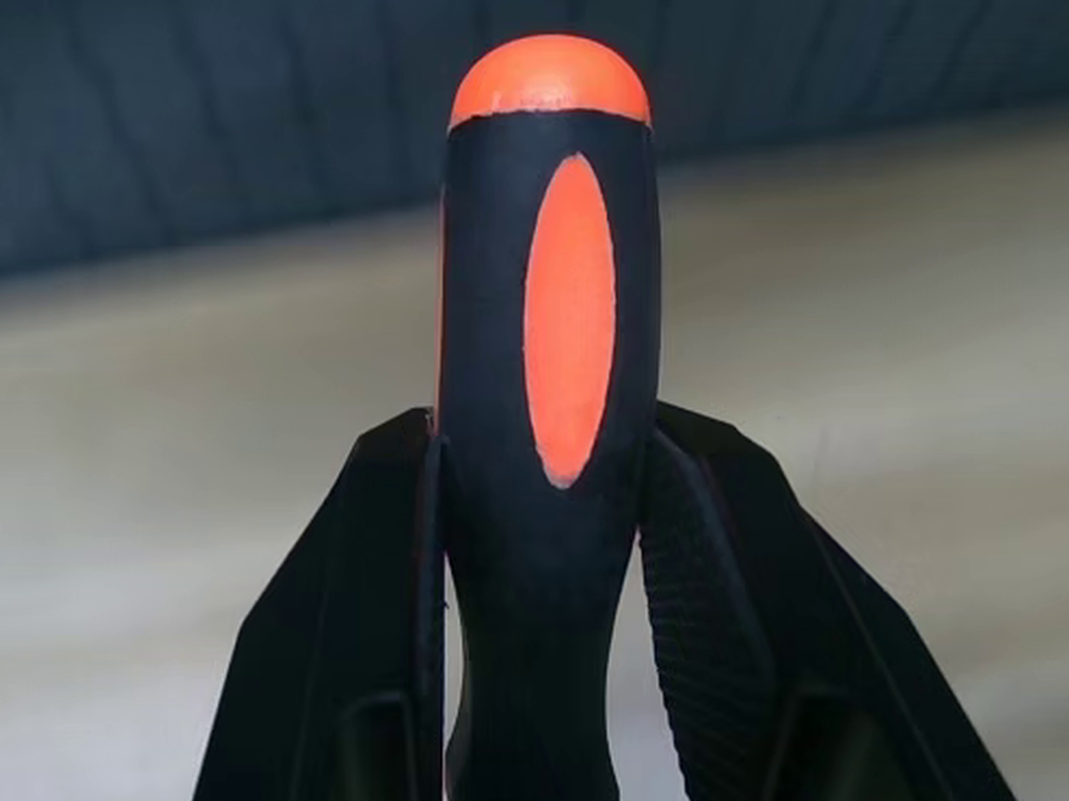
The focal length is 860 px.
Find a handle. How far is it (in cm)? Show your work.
Position in the image: (549, 417)
Endpoints: (446, 444), (643, 449)
Size in the image = √((643 − 446)² + (449 − 444)²) = 197 px
True size ≈ 2.0 cm
Depth = focal length × true size / size in the image = 860 × 2.0 / 197 = 8.7 cm
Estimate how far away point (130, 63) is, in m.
0.213
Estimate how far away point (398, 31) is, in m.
0.216
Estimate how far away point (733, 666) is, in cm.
6.7
